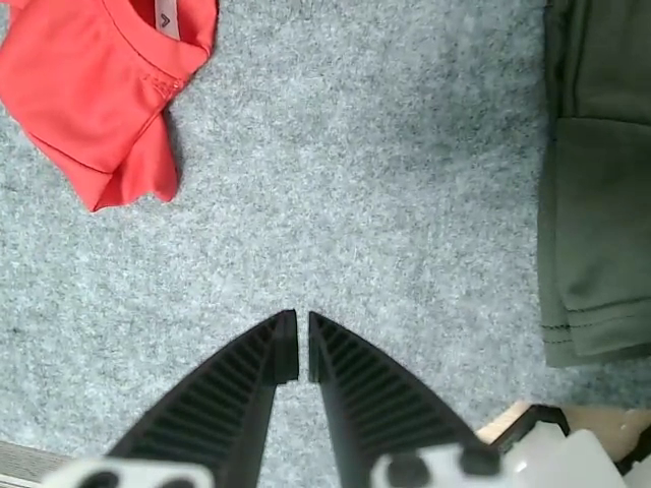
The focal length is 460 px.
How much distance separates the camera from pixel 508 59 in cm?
18.8

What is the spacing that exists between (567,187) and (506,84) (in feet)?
0.167

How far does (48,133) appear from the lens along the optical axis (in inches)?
7.85

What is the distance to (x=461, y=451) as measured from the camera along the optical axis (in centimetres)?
7.7

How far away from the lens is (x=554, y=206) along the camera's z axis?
0.199 m

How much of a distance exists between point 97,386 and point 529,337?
0.758ft

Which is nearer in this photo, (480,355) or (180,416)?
(180,416)

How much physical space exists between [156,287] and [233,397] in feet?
0.524

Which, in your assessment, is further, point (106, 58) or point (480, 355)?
point (480, 355)

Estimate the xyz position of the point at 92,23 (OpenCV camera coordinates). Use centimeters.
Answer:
(-9.2, -8.8, 18.3)

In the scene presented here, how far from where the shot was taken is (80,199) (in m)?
0.234

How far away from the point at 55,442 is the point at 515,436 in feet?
0.850

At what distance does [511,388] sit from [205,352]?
0.154m

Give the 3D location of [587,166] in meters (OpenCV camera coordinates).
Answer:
(0.111, -0.033, 0.193)

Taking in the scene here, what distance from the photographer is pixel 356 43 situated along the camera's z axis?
19.5cm

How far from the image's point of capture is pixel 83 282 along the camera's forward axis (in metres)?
0.246

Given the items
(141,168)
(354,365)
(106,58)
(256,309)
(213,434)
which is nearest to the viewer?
(213,434)

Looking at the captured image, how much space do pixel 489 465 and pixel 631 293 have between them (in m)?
0.169

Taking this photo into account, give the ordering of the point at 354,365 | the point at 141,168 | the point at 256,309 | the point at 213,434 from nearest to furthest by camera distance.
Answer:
1. the point at 213,434
2. the point at 354,365
3. the point at 141,168
4. the point at 256,309

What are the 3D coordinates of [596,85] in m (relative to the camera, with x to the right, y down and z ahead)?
(0.110, -0.064, 0.186)

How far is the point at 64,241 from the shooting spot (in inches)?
9.50

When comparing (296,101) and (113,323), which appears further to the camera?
(113,323)

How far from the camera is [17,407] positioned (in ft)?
0.889
